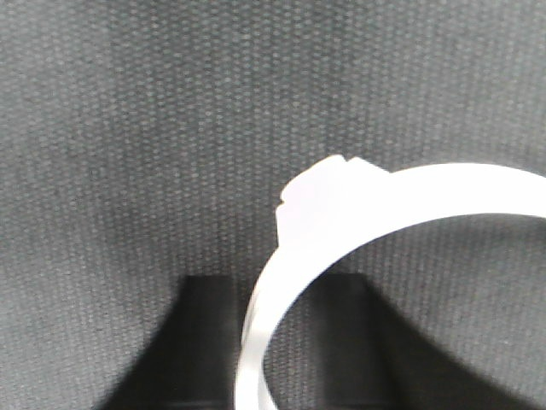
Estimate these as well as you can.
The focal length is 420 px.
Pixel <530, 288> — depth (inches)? I'd estimate 4.4 inches.
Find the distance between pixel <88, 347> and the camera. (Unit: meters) Approximately 0.122 meters.
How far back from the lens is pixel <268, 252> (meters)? The depth is 0.116 meters.
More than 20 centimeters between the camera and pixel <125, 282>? No.
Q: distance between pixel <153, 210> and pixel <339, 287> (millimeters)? Around 50 millimeters.
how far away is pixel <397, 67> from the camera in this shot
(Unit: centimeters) Depth: 9.3 centimeters.
